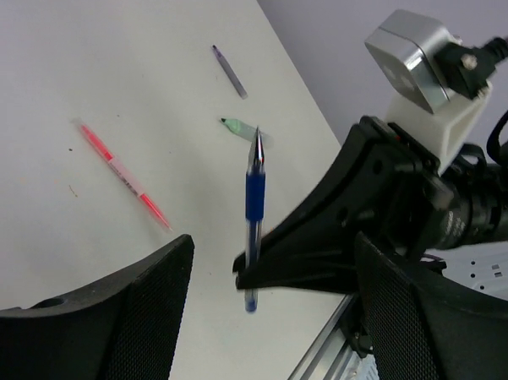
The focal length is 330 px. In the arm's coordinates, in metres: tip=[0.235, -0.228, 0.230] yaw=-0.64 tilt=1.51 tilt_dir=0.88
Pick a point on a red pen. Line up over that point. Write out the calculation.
Red pen: at (128, 180)
Going straight down, the gripper lands at: (100, 329)
Offset right in the picture ≈ -0.017 m (measured in the arm's xy plane; from this camera angle, the point appears right of the landing spot)
Offset up in the picture ≈ 0.150 m
Picture right, in the arm's axes = (cos(yaw), sin(yaw)) = (cos(-0.64), sin(-0.64)) = (0.802, -0.597)
Picture up, in the arm's axes = (-sin(yaw), cos(yaw)) = (0.597, 0.802)
Move = offset right × picture right + offset up × picture up = -0.017 × (0.802, -0.597) + 0.150 × (0.597, 0.802) = (0.076, 0.130) m
Goal = tip + move = (0.235, -0.228) + (0.076, 0.130) = (0.311, -0.098) m
Distance to move = √(0.076² + 0.130²) = 0.151 m
Already lined up (within 0.02 m)? 0.151 ≥ 0.02, so no
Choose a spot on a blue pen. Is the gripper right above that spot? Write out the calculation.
Blue pen: at (256, 159)
Going straight down, the gripper lands at: (100, 329)
Offset right in the picture ≈ -0.011 m (measured in the arm's xy plane; from this camera angle, the point appears right of the landing spot)
Offset up in the picture ≈ 0.040 m
Picture right, in the arm's axes = (cos(yaw), sin(yaw)) = (cos(-0.64), sin(-0.64)) = (0.802, -0.597)
Picture up, in the arm's axes = (-sin(yaw), cos(yaw)) = (0.597, 0.802)
Move = offset right × picture right + offset up × picture up = -0.011 × (0.802, -0.597) + 0.040 × (0.597, 0.802) = (0.015, 0.039) m
Goal = tip + move = (0.235, -0.228) + (0.015, 0.039) = (0.250, -0.189) m
Distance to move = √(0.015² + 0.039²) = 0.042 m
Lined up (within 0.02 m)? 0.042 ≥ 0.02, so no
